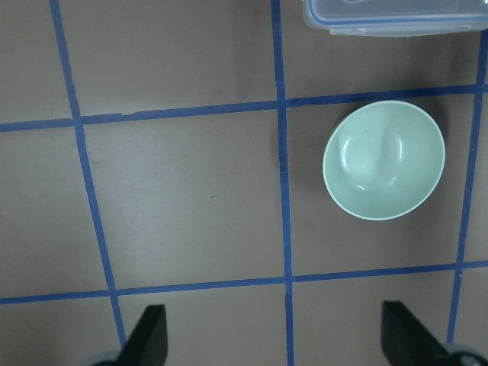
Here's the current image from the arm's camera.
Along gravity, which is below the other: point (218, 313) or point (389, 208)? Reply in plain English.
The one that's lower is point (218, 313).

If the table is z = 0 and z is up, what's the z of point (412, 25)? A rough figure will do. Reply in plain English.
Point (412, 25) is 3 in above the table.

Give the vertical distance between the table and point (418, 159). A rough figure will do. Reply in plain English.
Relative to the table, the height of point (418, 159) is 1 in.

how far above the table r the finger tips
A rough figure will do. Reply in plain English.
The tool tip's height over the table is 12 in.

